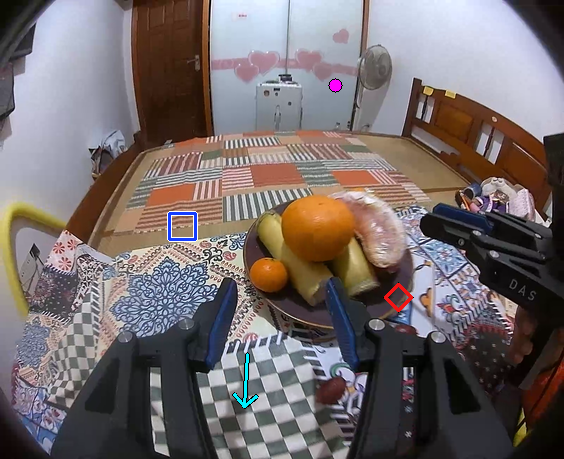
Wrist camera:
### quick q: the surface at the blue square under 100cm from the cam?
Yes

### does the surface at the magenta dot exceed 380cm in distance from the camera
No

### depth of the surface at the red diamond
Around 18.3cm

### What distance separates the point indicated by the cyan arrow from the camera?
Around 12.8cm

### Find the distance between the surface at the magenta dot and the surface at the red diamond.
Around 220.8cm

